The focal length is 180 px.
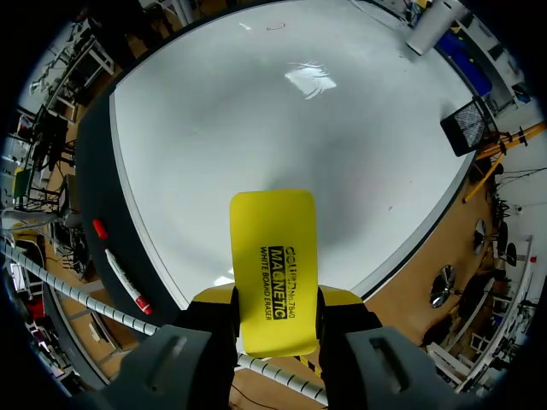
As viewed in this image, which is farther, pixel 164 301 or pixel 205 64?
pixel 205 64

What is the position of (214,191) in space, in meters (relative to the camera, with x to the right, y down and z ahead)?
(-0.069, -0.019, 0.187)

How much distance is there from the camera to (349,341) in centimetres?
4.8

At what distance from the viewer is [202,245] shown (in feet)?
0.601

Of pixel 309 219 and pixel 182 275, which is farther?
pixel 182 275

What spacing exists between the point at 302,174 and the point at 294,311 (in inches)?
5.43

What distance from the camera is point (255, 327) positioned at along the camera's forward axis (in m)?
0.084

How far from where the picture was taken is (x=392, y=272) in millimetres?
180

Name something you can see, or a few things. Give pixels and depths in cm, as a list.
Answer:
- eraser [273,256]: 9.0 cm

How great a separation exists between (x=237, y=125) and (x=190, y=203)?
0.346 feet

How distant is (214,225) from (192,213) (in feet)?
0.097

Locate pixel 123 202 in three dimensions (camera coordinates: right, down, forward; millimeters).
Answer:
(-225, -9, 191)

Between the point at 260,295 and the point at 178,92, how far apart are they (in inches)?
11.33

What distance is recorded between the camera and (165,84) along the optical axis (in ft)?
0.667

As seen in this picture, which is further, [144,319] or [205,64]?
[205,64]

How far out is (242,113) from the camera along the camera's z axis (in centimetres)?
19.4

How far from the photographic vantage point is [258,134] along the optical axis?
19.2 centimetres

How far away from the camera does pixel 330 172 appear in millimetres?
187
